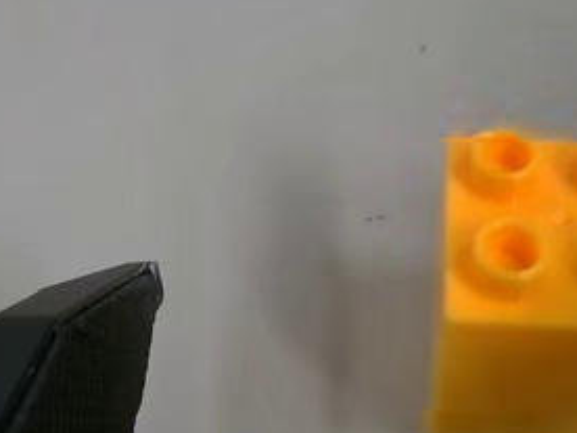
Q: Looking at this photo, what's the depth of pixel (24, 398) in mm? Roughly is fine. Digits only.
A: 67
Q: please estimate depth for pixel (268, 291)
Answer in mm. Roughly is fine. Digits only.
A: 148
Q: Estimate how far from the lens pixel (379, 323) is. Answer in mm. Roughly is fine. Digits only.
A: 143
